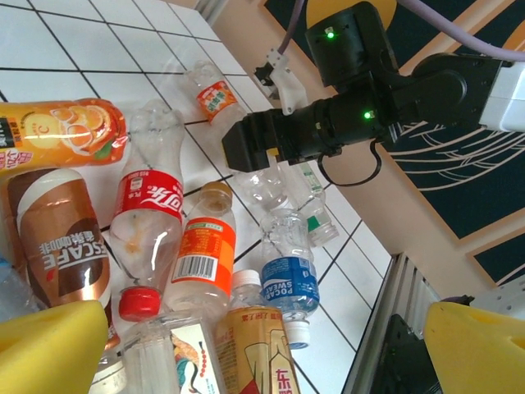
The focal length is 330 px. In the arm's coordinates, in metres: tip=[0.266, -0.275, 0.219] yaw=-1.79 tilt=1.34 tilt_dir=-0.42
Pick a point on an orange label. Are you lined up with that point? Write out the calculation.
Orange label: at (205, 260)
Where the gripper would land if it went straight down: below the image
Gap right in the image ≈ 0.052 m
Gap up in the image ≈ 0.123 m
Image right, in the arm's axes = (cos(yaw), sin(yaw)) = (cos(-1.79), sin(-1.79)) = (-0.217, -0.976)
Image up, in the arm's axes = (-sin(yaw), cos(yaw)) = (0.976, -0.217)
Move = gap right × image right + gap up × image up = 0.052 × (-0.217, -0.976) + 0.123 × (0.976, -0.217) = (0.109, -0.077) m
Goal = tip + move = (0.266, -0.275) + (0.109, -0.077) = (0.375, -0.352) m
Distance to move = √(0.109² + (-0.077)²) = 0.133 m
Lined up (within 0.02 m)? 0.133 ≥ 0.02, so no
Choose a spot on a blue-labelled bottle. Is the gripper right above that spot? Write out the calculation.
Blue-labelled bottle: at (289, 279)
Where the gripper would land if it went straight down: below the image
Gap right in the image ≈ 0.156 m
Gap up in the image ≈ 0.147 m
Image right, in the arm's axes = (cos(yaw), sin(yaw)) = (cos(-1.79), sin(-1.79)) = (-0.217, -0.976)
Image up, in the arm's axes = (-sin(yaw), cos(yaw)) = (0.976, -0.217)
Move = gap right × image right + gap up × image up = 0.156 × (-0.217, -0.976) + 0.147 × (0.976, -0.217) = (0.110, -0.184) m
Goal = tip + move = (0.266, -0.275) + (0.110, -0.184) = (0.376, -0.459) m
Distance to move = √(0.110² + (-0.184)²) = 0.214 m
Lined up (within 0.02 m)? 0.214 ≥ 0.02, so no
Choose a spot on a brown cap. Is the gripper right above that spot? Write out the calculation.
Brown cap: at (212, 186)
Where the gripper would land if it went straight down: below the image
Gap right in the image ≈ 0.055 m
Gap up in the image ≈ 0.237 m
Image right, in the arm's axes = (cos(yaw), sin(yaw)) = (cos(-1.79), sin(-1.79)) = (-0.217, -0.976)
Image up, in the arm's axes = (-sin(yaw), cos(yaw)) = (0.976, -0.217)
Move = gap right × image right + gap up × image up = 0.055 × (-0.217, -0.976) + 0.237 × (0.976, -0.217) = (0.219, -0.105) m
Goal = tip + move = (0.266, -0.275) + (0.219, -0.105) = (0.485, -0.380) m
Distance to move = √(0.219² + (-0.105)²) = 0.243 m
Lined up (within 0.02 m)? 0.243 ≥ 0.02, so no
